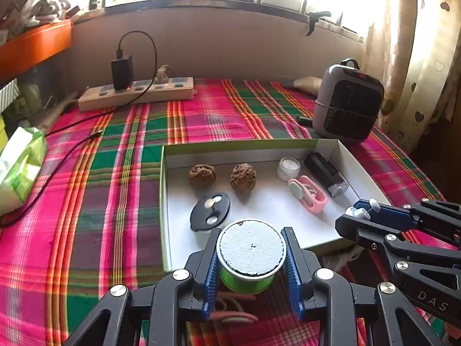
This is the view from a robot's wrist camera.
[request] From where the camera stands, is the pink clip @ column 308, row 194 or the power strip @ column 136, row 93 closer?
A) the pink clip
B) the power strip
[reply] A)
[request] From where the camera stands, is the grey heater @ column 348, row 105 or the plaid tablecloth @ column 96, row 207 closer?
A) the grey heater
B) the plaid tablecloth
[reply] B)
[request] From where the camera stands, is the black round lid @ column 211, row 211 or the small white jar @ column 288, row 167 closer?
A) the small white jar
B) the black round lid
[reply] B)
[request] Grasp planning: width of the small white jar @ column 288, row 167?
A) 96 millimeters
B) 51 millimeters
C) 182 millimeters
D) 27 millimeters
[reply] D)
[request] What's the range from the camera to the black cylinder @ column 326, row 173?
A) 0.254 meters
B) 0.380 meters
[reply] A)
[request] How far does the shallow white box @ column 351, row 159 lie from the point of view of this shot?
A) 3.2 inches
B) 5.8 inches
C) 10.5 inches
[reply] C)
